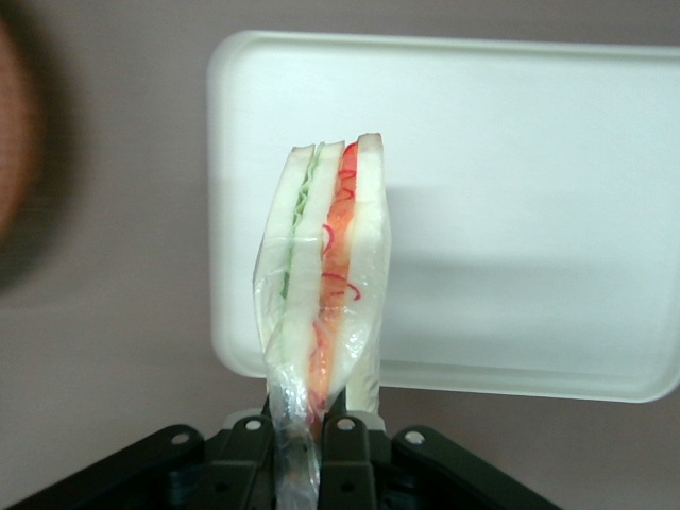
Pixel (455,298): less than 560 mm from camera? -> yes
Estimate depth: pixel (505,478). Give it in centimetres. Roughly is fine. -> 9 cm
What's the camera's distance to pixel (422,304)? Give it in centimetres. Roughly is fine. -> 34 cm
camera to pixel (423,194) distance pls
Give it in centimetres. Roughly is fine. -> 32 cm
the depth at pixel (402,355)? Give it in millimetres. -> 346 mm
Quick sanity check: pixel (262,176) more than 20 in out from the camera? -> no
